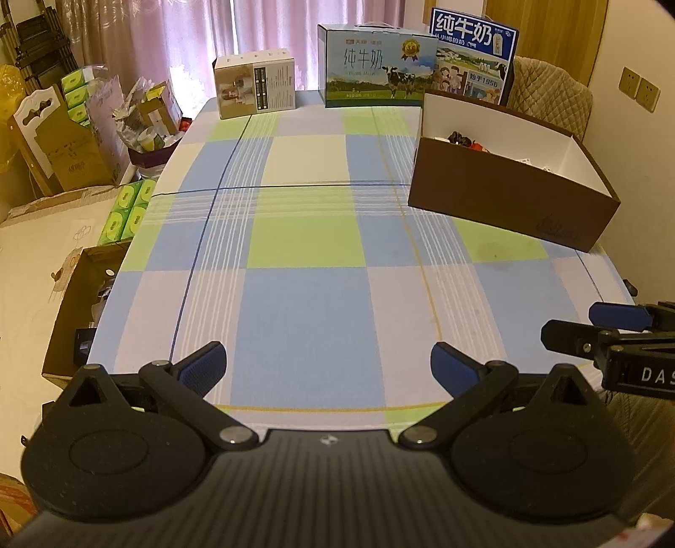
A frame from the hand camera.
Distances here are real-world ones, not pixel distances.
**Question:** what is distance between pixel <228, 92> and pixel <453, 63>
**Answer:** Around 56 centimeters, point to point.

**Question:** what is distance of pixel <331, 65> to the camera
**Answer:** I'd estimate 60 centimeters.

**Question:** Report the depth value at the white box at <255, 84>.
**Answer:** It's about 61 centimeters away.

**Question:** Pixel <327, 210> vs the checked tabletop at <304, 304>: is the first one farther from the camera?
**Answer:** Yes.

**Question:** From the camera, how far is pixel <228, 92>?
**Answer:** About 60 centimeters.

